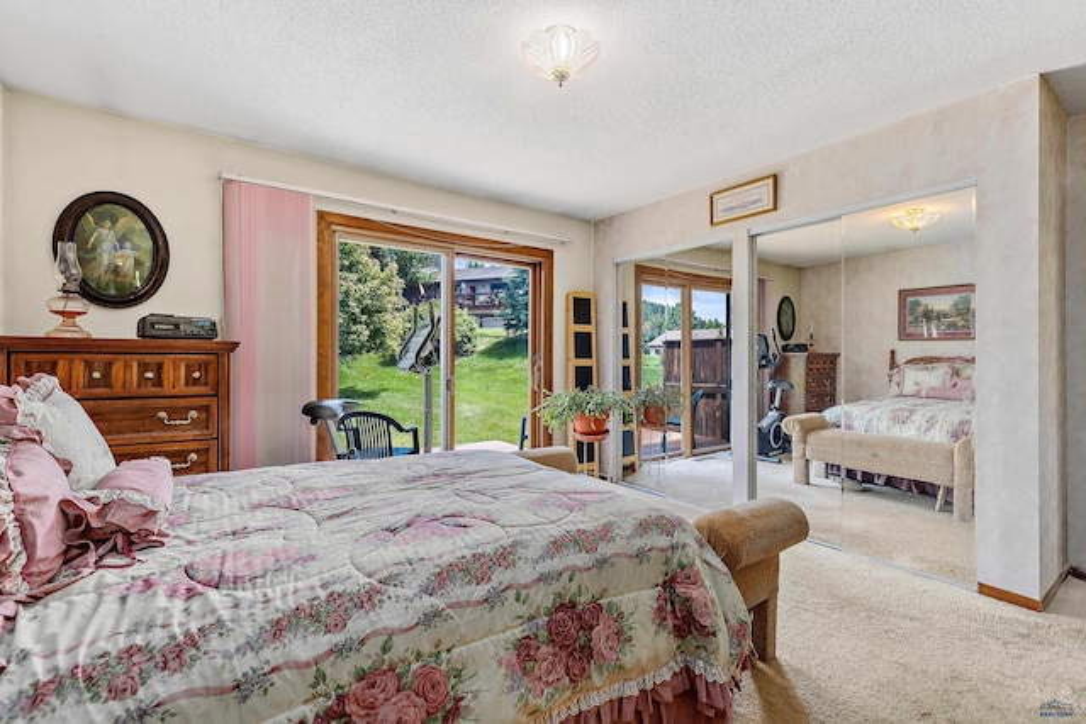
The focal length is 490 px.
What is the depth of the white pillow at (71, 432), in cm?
140.4
